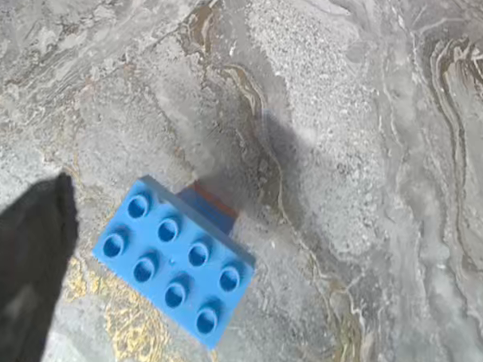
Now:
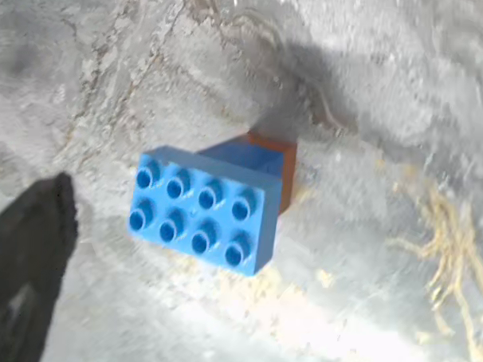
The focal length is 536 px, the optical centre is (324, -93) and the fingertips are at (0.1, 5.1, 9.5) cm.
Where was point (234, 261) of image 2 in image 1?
[204, 328]
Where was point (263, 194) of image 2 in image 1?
[249, 271]
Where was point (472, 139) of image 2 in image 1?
[398, 278]
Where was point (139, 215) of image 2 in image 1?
[116, 242]
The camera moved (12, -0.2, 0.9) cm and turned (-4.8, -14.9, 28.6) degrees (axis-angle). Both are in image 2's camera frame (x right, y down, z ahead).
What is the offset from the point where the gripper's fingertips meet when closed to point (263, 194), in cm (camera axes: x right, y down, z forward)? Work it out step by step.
Same point in image 1: (249, 271)
Lens distortion: small
Without the rotation = (249, 271) rotated by (4.8, 14.9, -28.6) degrees = (555, 181)
Disparity in x = 555 − 263 = 292 px
Pixels from centre = 555 − 324 = 231 px
Depth = (focal length × move right − pixels from centre × move ahead) / disparity = (536 × 12 − 231 × 0.9) / 292 = (6432 − 207.9) / 292 = 6224.1 / 292 = 21.3 cm
Right of the camera ≈ -2.4 cm
Down from the camera ≈ 10.7 cm
Offset = (right, down, depth) − fingertips = (-2.4, 10.7, 21.3) − (0.1, 5.1, 9.5) = (-2.5, 5.6, 11.8) cm
Is that point where the fingertips would close? no
